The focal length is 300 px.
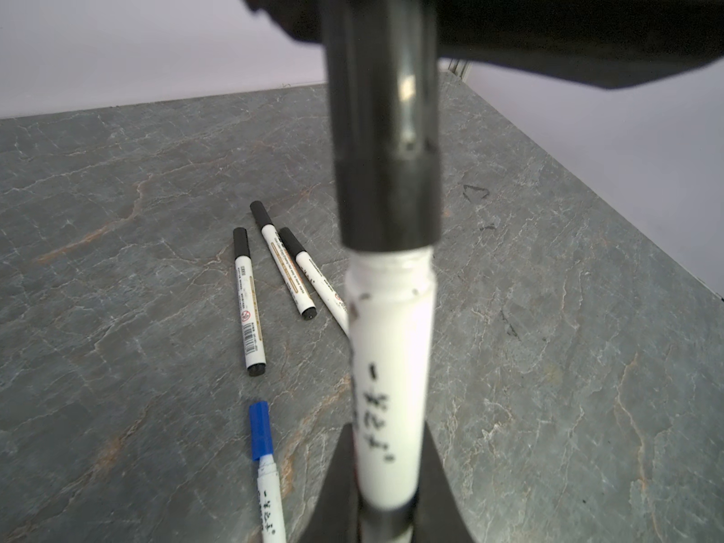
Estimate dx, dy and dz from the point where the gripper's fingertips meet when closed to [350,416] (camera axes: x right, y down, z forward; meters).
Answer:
(-0.013, 0.058, 0.150)

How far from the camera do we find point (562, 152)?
0.55 metres

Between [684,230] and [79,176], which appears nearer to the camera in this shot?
[79,176]

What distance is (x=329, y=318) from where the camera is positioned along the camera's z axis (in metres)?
0.29

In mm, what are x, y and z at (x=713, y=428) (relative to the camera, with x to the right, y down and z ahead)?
(367, 153, 300)

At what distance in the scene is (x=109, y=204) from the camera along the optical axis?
1.010ft

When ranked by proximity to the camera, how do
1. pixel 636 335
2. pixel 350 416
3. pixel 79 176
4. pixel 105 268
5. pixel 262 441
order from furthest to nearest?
1. pixel 636 335
2. pixel 79 176
3. pixel 105 268
4. pixel 350 416
5. pixel 262 441

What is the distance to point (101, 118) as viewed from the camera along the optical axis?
366 millimetres

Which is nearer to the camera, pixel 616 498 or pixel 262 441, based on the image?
pixel 262 441

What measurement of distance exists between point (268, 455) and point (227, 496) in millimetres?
32

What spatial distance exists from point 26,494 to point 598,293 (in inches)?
21.13

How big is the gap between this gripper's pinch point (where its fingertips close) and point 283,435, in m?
0.16

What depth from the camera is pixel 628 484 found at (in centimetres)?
25.5

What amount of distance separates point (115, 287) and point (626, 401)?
48.8 cm

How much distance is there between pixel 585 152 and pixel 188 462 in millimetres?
676

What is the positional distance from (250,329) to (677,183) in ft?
2.08

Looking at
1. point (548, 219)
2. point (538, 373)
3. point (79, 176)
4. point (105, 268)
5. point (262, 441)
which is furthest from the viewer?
point (548, 219)

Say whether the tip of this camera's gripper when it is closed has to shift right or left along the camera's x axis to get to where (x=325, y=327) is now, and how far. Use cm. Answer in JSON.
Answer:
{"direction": "left", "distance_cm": 3.6}

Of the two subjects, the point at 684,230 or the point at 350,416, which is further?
the point at 684,230

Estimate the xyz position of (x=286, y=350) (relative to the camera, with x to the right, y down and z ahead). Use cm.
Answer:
(-6.3, 6.2, 26.4)

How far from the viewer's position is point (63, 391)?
0.729ft

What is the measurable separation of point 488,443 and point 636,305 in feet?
0.96

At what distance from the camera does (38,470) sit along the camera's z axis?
0.20 m

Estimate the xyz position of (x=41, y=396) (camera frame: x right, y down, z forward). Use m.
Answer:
(-0.214, 0.078, 0.219)

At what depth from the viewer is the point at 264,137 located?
1.329 ft

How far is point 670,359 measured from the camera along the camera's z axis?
1.111ft

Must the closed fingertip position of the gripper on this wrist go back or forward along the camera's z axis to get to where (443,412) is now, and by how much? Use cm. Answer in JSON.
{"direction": "forward", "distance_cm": 16.5}
